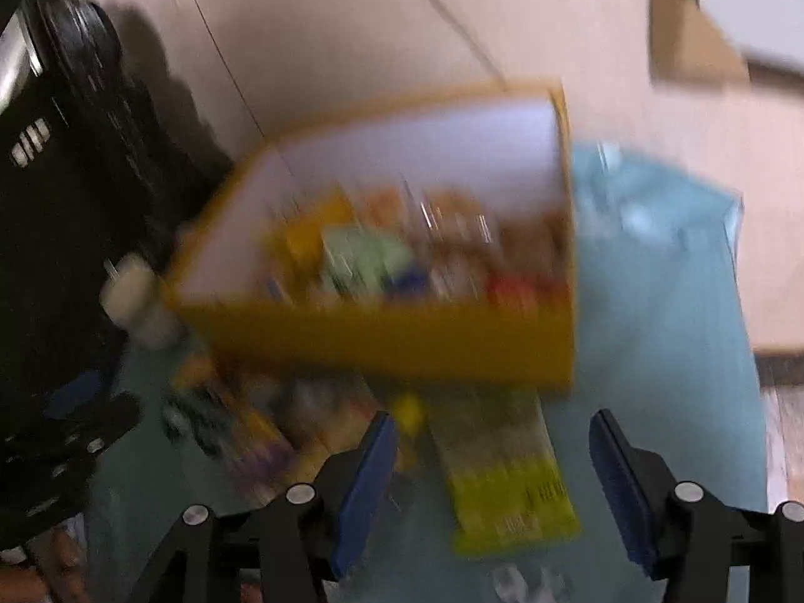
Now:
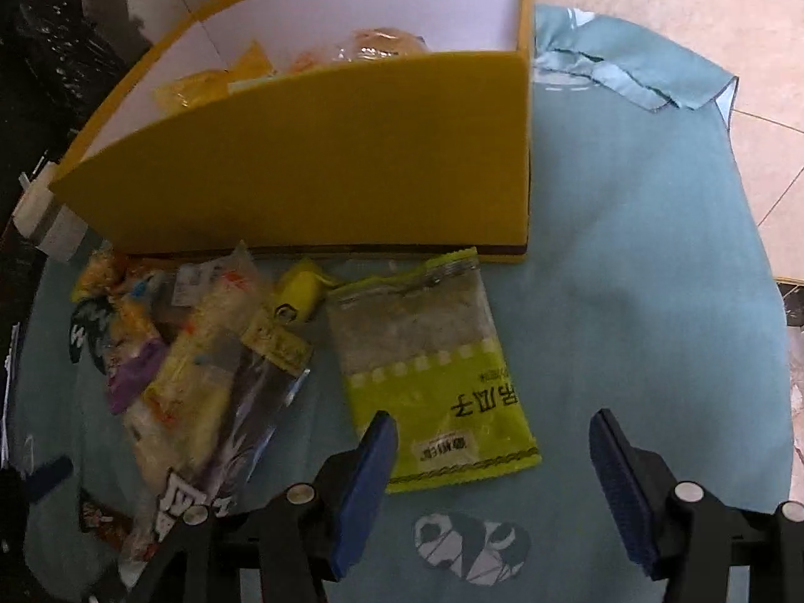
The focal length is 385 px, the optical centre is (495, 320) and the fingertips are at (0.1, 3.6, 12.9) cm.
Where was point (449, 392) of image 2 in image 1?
[519, 485]
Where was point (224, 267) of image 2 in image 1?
[344, 393]
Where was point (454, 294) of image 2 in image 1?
[520, 418]
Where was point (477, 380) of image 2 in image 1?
[539, 477]
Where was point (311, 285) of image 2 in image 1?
[417, 412]
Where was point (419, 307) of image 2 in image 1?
[497, 428]
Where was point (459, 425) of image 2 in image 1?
[526, 508]
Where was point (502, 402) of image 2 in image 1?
[555, 492]
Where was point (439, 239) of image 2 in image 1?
[504, 376]
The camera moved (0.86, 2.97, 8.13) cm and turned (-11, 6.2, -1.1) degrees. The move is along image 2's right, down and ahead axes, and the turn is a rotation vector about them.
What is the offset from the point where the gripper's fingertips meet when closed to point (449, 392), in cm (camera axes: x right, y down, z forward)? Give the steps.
Match in image 1: (519, 485)
Lens distortion: too large to triangulate
Estimated depth ≈ 15.7 cm
Right of the camera = (x − centre x) × depth / focal length = (449 − 495) × 15.7 / 385 = -1.9 cm
Down from the camera = (y − centre y) × depth / focal length = (392 − 320) × 15.7 / 385 = 2.9 cm
From the fingertips = (right, down, depth) − fingertips = (-1.9, 2.9, 15.7) − (0.1, 3.6, 12.9) = (-2.0, -0.7, 2.8) cm
Between the fingers? no
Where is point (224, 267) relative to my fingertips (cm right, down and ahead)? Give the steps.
Match in image 1: (344, 393)
Lens distortion: too large to triangulate
Estimated depth ≈ 15.7 cm
Right of the camera ≈ -13.6 cm
Down from the camera ≈ -2.7 cm
From the fingertips = (right, down, depth) − fingertips = (-13.6, -2.7, 15.7) − (0.1, 3.6, 12.9) = (-13.7, -6.3, 2.8) cm
Between the fingers? no
